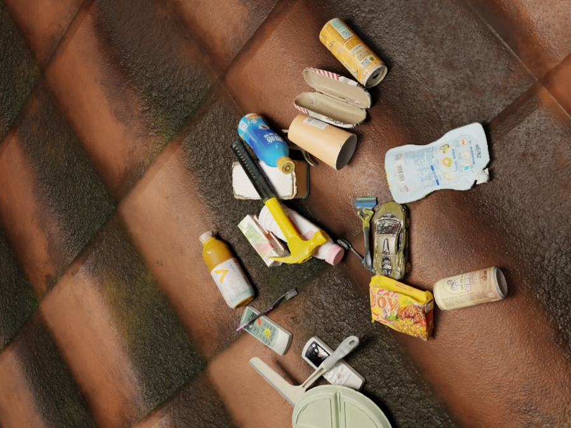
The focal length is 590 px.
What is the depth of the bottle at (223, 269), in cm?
135.0
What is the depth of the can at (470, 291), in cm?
103.9
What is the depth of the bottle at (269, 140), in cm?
120.3
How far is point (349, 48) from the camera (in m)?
1.100
